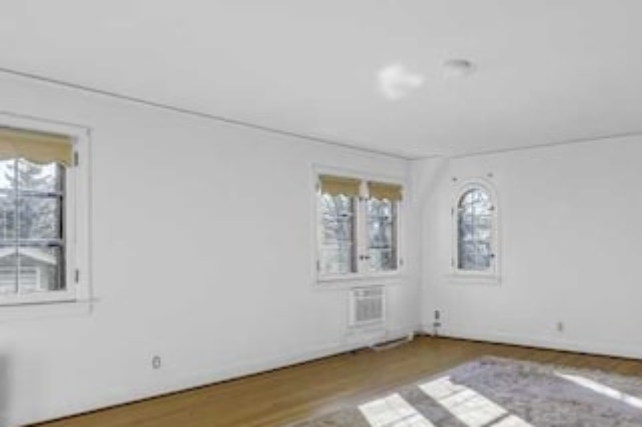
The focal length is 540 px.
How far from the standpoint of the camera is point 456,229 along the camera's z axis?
7425 mm

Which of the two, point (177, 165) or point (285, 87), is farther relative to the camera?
point (177, 165)

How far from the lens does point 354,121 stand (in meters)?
5.51

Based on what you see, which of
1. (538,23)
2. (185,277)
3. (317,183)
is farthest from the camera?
(317,183)

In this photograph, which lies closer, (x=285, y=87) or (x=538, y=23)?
(x=538, y=23)

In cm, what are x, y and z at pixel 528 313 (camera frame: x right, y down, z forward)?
(265, 128, 651)

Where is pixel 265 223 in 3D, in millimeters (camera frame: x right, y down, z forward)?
(-535, 117, 6014)

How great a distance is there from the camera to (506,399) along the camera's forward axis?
14.2 feet

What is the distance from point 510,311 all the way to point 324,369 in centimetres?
261

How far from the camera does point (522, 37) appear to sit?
3.18m

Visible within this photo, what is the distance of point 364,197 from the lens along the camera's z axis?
703 cm

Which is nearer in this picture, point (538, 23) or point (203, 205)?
point (538, 23)

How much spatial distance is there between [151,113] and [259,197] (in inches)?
53.0

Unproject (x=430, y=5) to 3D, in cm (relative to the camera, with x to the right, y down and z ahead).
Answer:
(59, -109, 283)

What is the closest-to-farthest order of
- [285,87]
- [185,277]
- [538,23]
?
[538,23] → [285,87] → [185,277]

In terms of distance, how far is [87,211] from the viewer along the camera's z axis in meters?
4.82

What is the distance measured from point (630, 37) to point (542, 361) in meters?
3.76

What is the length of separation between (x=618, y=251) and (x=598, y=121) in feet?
5.25

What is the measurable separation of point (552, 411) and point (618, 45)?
273 centimetres

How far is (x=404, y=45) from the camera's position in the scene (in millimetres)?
3410

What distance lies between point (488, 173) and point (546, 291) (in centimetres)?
176

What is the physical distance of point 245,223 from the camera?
584 cm

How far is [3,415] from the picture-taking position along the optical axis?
14.2 feet
